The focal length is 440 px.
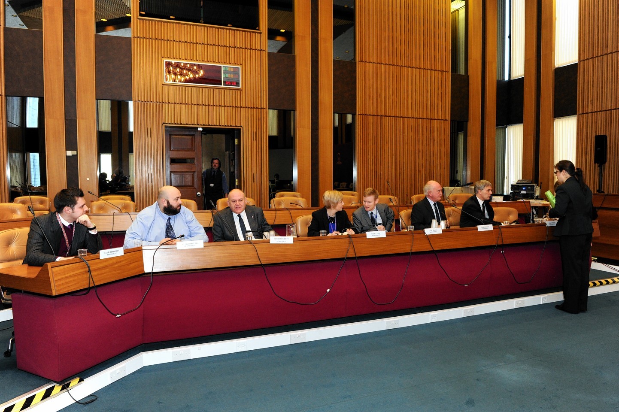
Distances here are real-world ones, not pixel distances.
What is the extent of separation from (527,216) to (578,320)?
12.4ft

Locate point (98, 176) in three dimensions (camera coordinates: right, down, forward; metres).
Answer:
(-3.71, -0.53, 7.81)

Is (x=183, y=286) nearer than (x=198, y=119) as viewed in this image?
Yes

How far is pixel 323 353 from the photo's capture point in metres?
3.22

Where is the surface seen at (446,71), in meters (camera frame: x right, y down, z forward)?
(3.12, -3.06, 10.10)

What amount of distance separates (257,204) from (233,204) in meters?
4.34

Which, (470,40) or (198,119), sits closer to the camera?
(198,119)

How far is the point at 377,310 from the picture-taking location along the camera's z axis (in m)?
3.80

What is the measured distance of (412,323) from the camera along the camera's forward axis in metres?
3.85

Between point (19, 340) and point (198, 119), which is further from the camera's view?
point (198, 119)

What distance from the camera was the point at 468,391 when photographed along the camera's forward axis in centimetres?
262

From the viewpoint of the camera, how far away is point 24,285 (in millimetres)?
2645

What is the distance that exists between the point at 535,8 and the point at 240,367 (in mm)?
10752

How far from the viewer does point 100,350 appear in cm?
275

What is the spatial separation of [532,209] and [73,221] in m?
6.54

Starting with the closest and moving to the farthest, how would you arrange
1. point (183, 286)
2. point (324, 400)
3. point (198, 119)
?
point (324, 400)
point (183, 286)
point (198, 119)

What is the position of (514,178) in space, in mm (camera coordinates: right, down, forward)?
(5095, -690, 11039)

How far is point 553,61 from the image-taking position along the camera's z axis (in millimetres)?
9945

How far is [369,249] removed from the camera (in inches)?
146

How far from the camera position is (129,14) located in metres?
7.88

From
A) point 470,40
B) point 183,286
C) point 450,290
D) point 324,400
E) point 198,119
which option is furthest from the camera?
point 470,40

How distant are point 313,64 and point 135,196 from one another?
4.28m

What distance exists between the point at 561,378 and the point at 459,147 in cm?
877
